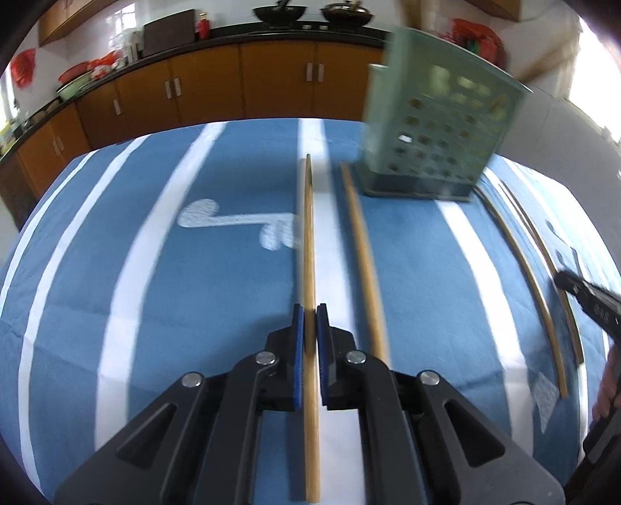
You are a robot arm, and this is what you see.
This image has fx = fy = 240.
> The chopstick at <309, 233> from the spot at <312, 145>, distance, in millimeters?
139 millimeters
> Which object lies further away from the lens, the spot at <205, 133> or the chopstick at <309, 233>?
The spot at <205, 133>
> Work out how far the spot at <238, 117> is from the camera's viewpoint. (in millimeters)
1133 millimeters
